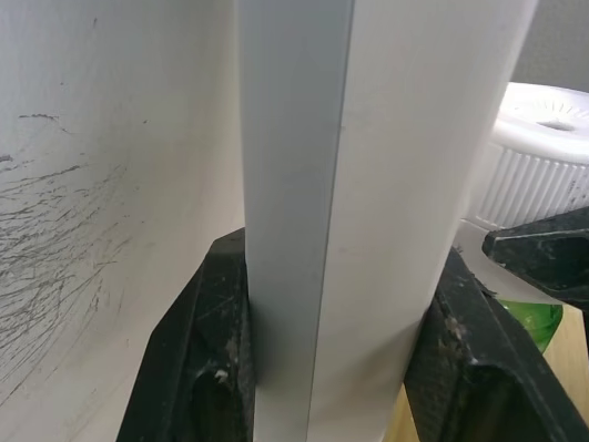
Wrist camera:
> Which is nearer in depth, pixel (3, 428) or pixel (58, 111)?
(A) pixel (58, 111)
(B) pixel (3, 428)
A
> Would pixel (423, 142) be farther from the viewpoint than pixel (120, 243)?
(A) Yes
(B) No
B
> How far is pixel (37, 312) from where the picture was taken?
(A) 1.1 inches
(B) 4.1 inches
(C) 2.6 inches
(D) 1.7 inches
B
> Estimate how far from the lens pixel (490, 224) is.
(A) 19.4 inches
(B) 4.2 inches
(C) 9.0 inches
B
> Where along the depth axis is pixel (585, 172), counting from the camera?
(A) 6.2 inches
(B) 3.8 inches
B
